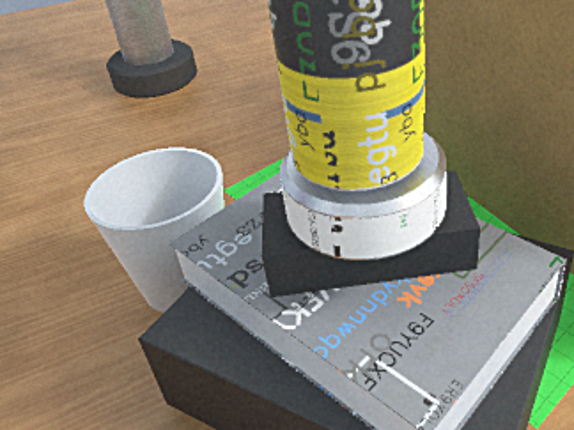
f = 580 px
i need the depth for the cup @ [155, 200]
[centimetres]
about 47 centimetres
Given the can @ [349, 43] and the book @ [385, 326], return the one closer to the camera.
the can
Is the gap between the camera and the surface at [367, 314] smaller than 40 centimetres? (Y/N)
Y
